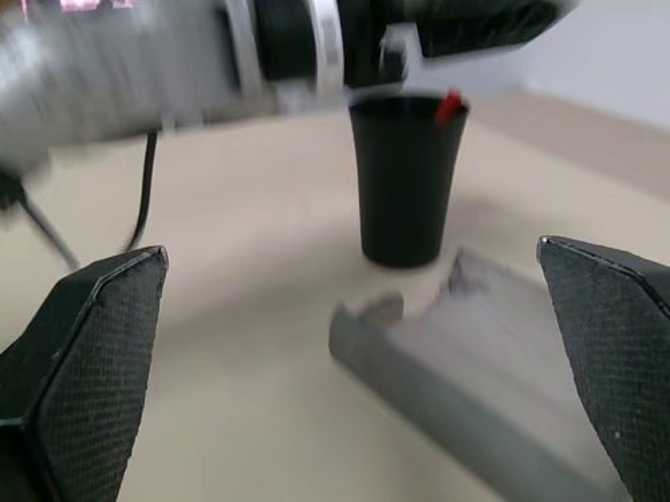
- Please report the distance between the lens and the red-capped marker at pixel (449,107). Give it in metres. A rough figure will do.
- 0.36 metres.
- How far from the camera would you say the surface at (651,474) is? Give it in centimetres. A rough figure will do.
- 7 centimetres.
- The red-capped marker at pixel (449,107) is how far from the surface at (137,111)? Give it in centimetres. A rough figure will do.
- 22 centimetres.
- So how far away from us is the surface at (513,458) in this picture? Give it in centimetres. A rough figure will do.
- 23 centimetres.
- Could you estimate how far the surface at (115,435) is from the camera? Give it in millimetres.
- 72 millimetres.
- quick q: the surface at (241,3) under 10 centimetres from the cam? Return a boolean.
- False
